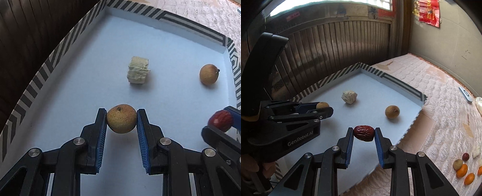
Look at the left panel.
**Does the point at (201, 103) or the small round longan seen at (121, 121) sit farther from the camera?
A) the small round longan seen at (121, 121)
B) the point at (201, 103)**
B) the point at (201, 103)

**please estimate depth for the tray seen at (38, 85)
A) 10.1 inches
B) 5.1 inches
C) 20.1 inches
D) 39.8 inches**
B) 5.1 inches

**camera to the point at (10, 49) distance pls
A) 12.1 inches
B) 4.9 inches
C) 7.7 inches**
C) 7.7 inches

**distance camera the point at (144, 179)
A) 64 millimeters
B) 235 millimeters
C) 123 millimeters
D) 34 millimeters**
C) 123 millimeters

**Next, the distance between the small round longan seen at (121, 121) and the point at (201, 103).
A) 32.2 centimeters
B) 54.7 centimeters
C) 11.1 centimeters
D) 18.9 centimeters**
C) 11.1 centimeters

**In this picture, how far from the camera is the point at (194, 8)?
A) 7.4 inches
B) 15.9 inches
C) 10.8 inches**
C) 10.8 inches

